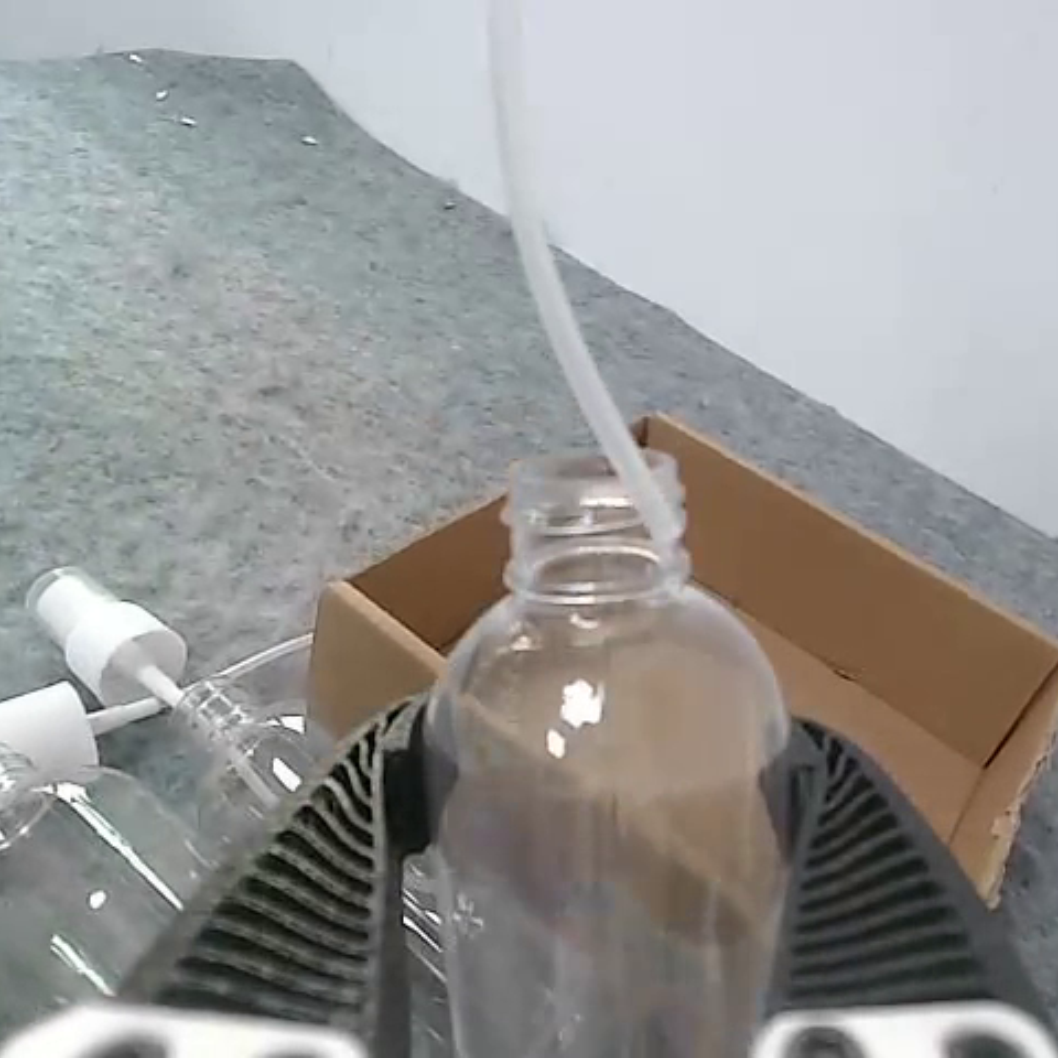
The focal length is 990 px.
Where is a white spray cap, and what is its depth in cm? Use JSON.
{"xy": [109, 638], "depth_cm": 25.1}
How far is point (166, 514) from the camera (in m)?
0.32
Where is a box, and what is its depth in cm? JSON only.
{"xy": [887, 651], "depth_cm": 32.8}
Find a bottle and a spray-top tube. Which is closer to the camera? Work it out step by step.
Bottle: pixel (607, 726), depth ≈ 10.7 cm
Spray-top tube: pixel (510, 76), depth ≈ 55.0 cm
Depths: 10.7 < 55.0
Answer: bottle
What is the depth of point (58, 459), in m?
0.32
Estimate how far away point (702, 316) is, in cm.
54.1
